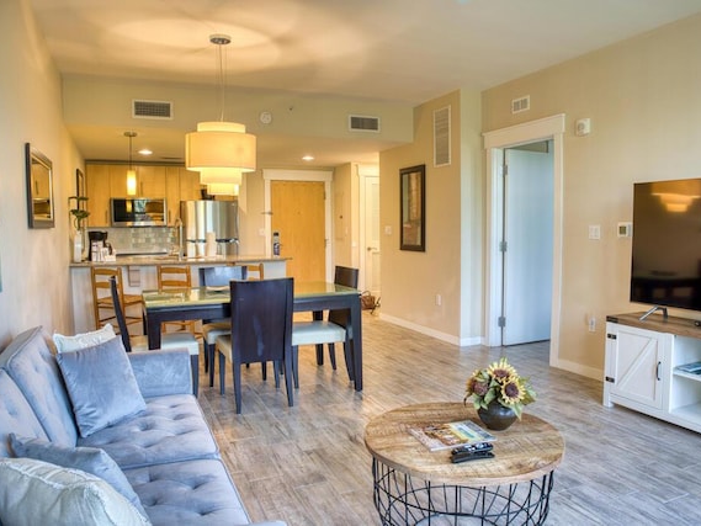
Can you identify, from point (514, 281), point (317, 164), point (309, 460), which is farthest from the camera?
point (317, 164)

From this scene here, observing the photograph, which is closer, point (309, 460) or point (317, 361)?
point (309, 460)

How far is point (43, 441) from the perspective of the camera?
4.67 feet

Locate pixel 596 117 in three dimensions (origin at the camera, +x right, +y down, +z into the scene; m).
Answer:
(1.97, -1.16, 4.23)

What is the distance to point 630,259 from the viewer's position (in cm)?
397

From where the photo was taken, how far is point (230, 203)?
8.17 m

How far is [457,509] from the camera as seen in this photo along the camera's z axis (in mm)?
2332

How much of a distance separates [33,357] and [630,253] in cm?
385

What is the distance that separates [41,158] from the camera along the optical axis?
350 cm

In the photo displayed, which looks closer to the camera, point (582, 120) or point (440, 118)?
point (582, 120)

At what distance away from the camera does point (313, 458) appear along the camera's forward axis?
293 cm

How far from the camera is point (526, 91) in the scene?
4.93 metres

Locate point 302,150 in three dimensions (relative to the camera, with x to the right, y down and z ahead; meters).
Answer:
(-0.62, -1.46, 6.95)

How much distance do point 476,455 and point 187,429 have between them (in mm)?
1211

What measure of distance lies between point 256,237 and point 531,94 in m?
5.25

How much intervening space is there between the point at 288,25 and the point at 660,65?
2.63 m

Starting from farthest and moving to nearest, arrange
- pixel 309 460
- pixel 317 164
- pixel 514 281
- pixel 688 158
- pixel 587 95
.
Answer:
pixel 317 164, pixel 514 281, pixel 587 95, pixel 688 158, pixel 309 460

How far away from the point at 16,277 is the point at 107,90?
2.94 meters

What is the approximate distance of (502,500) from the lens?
7.98ft

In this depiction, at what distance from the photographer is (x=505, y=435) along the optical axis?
2.08 meters

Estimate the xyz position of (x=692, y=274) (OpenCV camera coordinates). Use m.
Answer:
(2.12, 0.07, 3.25)

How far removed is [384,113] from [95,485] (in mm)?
5566

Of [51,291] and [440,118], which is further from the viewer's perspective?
[440,118]
